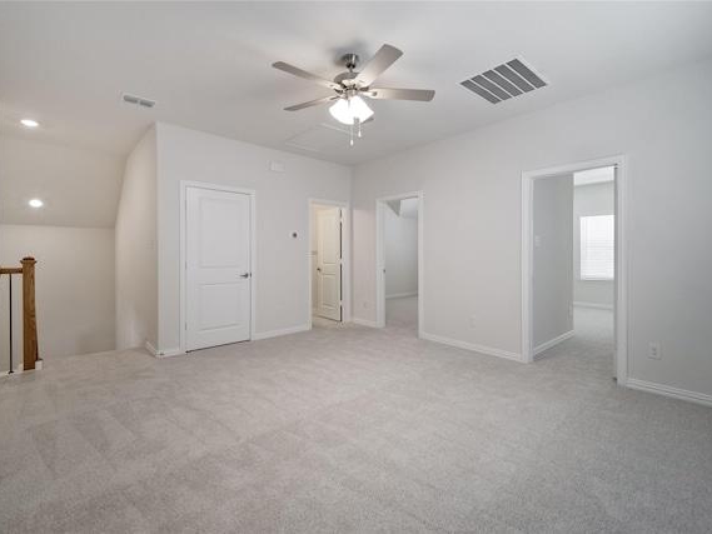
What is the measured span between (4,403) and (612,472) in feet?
14.2

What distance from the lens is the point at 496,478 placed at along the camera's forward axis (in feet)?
6.05

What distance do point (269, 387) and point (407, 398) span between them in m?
1.23

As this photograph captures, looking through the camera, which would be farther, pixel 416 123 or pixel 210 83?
pixel 416 123

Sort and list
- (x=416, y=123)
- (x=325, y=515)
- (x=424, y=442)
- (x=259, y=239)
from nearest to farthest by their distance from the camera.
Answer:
(x=325, y=515)
(x=424, y=442)
(x=416, y=123)
(x=259, y=239)

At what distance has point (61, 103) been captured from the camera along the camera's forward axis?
3451 millimetres

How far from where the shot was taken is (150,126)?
4120 millimetres

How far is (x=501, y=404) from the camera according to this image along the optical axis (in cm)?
274

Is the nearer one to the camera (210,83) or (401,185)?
(210,83)

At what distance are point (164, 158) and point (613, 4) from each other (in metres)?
4.33

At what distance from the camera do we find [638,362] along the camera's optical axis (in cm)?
307

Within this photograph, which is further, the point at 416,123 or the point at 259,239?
the point at 259,239

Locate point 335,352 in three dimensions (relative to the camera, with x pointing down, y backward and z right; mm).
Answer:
(1046, -4206, -248)

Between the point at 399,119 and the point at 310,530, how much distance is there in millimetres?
3750

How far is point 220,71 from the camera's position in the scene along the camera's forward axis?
2887 millimetres

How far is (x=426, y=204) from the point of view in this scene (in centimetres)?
479

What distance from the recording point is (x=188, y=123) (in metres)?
4.00

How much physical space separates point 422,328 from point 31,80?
16.1 ft

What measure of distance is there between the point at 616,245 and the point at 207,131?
470 cm

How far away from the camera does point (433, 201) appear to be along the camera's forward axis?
470cm

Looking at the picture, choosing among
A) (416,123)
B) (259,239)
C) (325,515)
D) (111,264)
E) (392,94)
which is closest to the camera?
(325,515)

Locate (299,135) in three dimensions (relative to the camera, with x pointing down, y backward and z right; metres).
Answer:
(-1.70, -4.43, -0.73)

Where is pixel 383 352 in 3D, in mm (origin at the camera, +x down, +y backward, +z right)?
(1042, -4192, 335)
